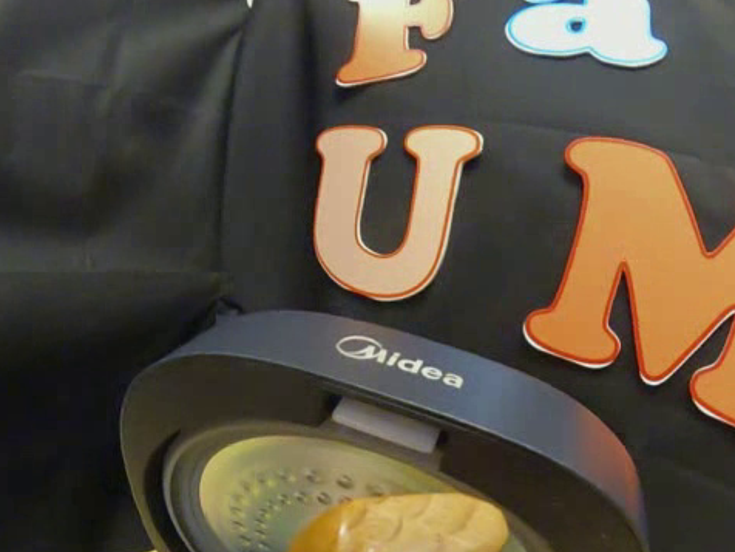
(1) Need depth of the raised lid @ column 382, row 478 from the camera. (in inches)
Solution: 5.4
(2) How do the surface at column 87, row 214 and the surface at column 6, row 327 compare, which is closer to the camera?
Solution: surface at column 6, row 327
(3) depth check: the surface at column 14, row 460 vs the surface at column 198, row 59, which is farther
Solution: surface at column 198, row 59
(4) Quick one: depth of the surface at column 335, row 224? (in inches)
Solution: 31.6
